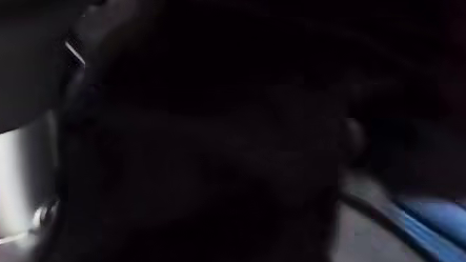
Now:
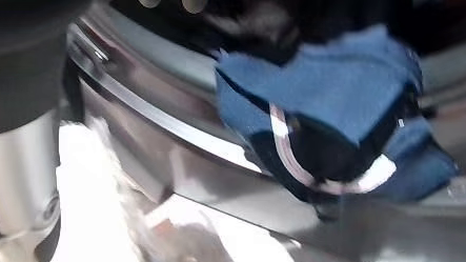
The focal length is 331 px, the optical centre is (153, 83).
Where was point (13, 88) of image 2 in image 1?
on the gripper
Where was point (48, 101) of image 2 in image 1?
on the gripper
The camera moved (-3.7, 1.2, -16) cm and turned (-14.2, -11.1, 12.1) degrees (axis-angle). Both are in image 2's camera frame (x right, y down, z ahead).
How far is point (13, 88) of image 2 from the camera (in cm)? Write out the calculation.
Match in image 1: it moves with the camera, so can't triangulate
Estimated depth ≈ 6.7 cm
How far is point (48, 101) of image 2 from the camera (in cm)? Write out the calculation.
Match in image 1: it moves with the camera, so can't triangulate
Estimated depth ≈ 7.5 cm
